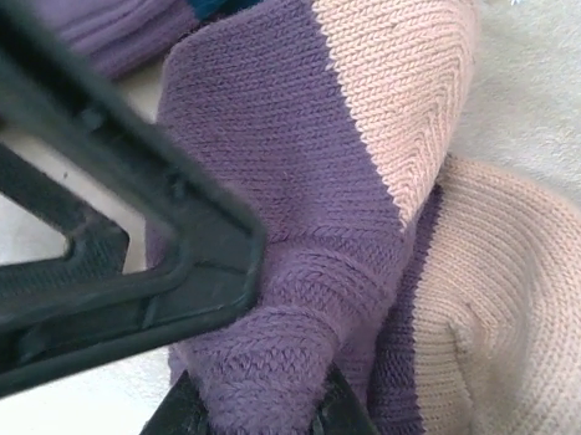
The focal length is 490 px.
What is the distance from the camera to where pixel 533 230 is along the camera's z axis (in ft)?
0.335

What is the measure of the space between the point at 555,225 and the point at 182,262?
0.243 ft

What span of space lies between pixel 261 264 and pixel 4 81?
46 millimetres

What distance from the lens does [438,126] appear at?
93mm

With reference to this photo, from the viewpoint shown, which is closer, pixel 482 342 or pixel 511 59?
pixel 482 342

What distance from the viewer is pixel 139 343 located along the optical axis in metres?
0.063

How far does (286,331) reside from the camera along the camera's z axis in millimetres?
75

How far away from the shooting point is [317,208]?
9.2cm

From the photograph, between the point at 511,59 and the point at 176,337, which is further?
the point at 511,59

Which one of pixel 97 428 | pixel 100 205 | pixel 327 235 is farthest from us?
pixel 100 205

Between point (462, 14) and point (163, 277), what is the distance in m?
0.069

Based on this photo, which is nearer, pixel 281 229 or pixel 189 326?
pixel 189 326

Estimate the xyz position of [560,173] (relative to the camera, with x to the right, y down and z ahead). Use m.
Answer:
(0.065, -0.011, 0.122)

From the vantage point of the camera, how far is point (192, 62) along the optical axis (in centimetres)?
8.7

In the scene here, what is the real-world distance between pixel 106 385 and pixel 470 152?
4.48 inches

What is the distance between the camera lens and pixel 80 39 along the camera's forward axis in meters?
0.162

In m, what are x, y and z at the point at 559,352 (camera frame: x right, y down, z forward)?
(0.048, 0.024, 0.091)

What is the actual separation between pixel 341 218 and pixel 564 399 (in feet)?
0.162

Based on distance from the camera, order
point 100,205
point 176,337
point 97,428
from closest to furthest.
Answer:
point 176,337 < point 97,428 < point 100,205

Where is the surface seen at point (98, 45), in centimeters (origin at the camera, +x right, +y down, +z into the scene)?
(-6.4, -5.7, 15.7)

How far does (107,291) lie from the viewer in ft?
0.198

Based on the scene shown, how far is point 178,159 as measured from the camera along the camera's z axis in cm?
6.5
